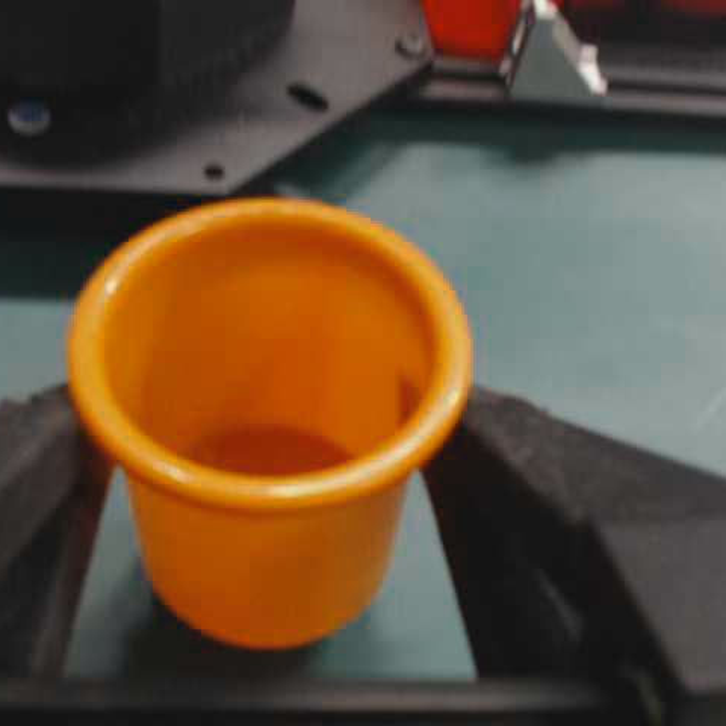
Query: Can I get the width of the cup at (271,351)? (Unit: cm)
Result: The cup at (271,351): about 5.1 centimetres.
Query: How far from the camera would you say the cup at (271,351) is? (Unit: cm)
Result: 16.3 centimetres from the camera.
